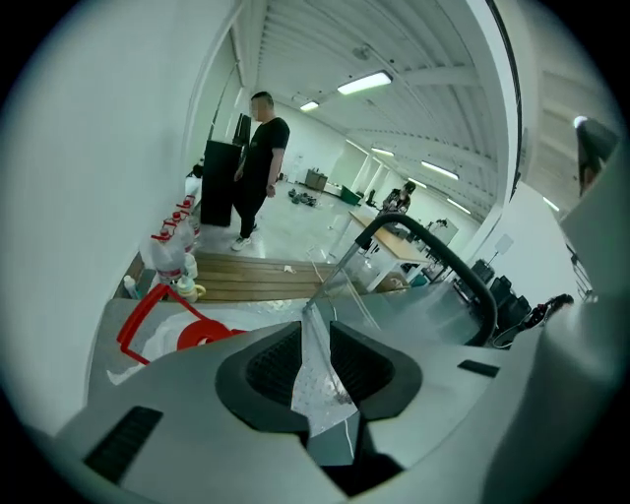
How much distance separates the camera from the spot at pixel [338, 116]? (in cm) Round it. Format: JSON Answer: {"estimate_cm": 386}
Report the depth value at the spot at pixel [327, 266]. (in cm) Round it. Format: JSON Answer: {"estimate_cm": 196}
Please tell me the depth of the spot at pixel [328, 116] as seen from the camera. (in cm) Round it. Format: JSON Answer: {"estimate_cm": 418}
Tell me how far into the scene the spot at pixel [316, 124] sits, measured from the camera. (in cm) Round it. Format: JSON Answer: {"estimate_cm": 470}
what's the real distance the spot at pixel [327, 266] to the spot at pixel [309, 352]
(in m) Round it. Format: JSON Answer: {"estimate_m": 1.38}
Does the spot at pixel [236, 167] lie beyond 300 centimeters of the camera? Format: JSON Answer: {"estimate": false}
